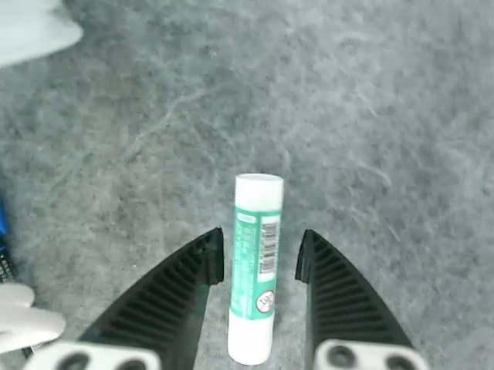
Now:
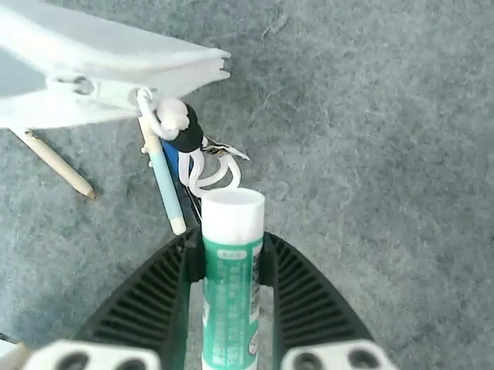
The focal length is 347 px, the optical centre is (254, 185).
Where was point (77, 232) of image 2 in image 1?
out of view
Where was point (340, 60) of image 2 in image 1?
[331, 53]
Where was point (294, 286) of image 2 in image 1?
on the gripper
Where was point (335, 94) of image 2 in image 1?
[309, 121]
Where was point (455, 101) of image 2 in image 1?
out of view
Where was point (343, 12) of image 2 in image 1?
out of view
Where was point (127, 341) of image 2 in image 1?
on the gripper
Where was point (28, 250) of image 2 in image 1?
out of view
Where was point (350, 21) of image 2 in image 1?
out of view
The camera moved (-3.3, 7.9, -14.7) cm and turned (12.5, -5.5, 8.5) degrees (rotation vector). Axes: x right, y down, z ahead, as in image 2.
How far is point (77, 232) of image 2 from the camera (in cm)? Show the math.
Same point in image 1: out of view, so can't triangulate
Depth ~ 29.6 cm
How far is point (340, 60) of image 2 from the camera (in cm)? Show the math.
Same point in image 1: (331, 53)
Lens distortion: small
Corrected for the turn = (331, 53) rotated by (-12.5, 5.5, -8.5) degrees = (347, 120)
Shift in y = 120 - 60 = 60 px
Pixels from centre = 120 - 185 = -65 px
Depth = (focal length * move down - pixels from centre * move ahead) / shift = (347 * 7.9 - (-65) * (-14.7)) / 60 = (2741.3 - 955.5) / 60 = 1785.8 / 60 = 29.8 cm
